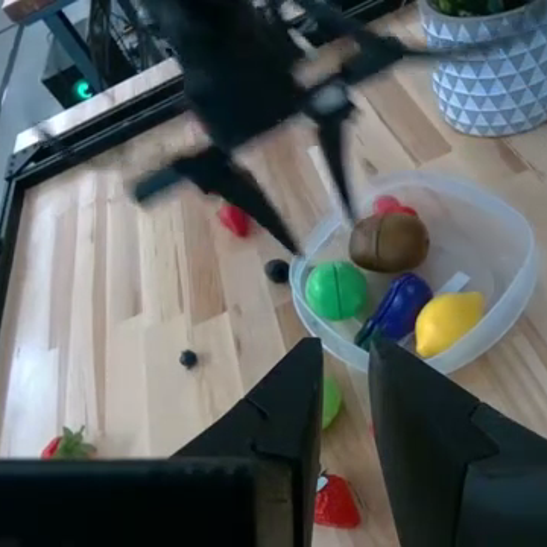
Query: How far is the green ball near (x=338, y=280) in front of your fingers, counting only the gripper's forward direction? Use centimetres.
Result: 25.6 centimetres
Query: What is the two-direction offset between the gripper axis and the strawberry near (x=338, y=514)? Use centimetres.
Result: 0.8 centimetres right, 19.4 centimetres down
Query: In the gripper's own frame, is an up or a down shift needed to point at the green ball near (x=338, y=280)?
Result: down
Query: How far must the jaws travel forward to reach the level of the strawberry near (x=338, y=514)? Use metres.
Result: 0.147 metres
